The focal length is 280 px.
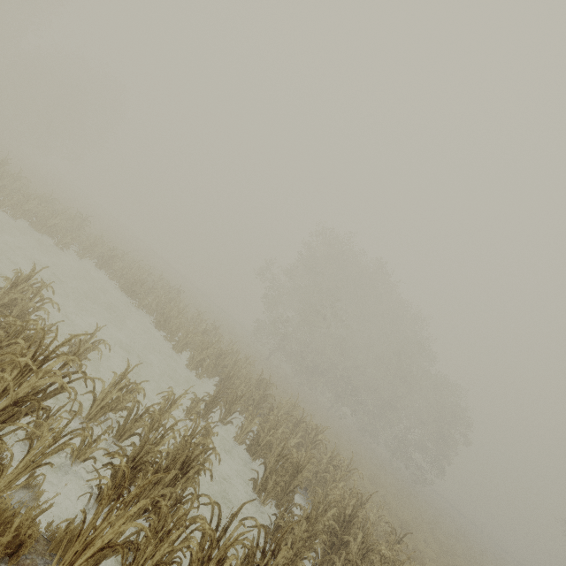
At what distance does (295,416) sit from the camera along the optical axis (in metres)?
12.4

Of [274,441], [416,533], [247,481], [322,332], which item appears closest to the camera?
[247,481]

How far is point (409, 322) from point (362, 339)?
19.8ft

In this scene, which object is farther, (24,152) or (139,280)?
(24,152)

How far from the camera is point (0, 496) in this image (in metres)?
3.34

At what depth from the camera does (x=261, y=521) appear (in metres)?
7.62

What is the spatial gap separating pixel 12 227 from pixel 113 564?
15831 mm

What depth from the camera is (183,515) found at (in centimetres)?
355

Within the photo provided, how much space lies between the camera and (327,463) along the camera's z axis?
1054 cm

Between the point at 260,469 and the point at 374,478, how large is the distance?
1239 cm

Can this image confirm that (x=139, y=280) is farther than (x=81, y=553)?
Yes

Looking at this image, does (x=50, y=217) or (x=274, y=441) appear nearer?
(x=274, y=441)

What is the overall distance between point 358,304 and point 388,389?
10937mm

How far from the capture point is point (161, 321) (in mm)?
14805

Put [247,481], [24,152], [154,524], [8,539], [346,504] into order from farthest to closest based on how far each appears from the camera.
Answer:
[24,152] → [247,481] → [346,504] → [154,524] → [8,539]

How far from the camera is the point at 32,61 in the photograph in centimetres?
3284

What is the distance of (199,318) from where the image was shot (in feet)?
62.1

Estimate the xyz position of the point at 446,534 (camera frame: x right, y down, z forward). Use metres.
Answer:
(12.08, 18.63, 20.95)
